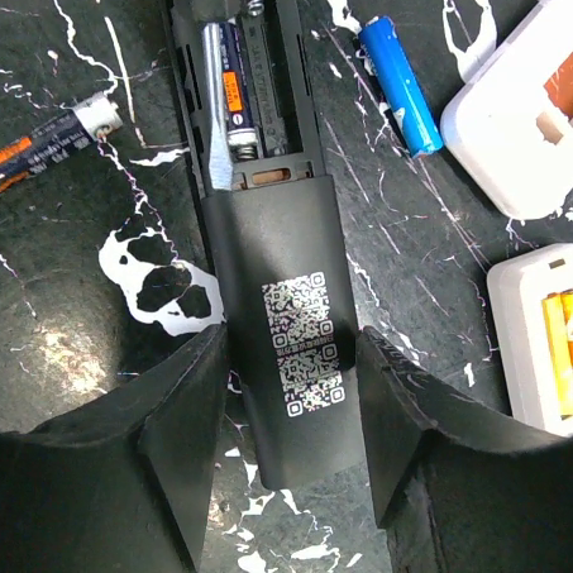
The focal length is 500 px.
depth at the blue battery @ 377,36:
147 mm
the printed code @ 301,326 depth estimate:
141 mm
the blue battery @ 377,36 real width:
10 mm
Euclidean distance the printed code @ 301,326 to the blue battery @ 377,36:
89 mm
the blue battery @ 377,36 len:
43 mm
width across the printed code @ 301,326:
17 mm
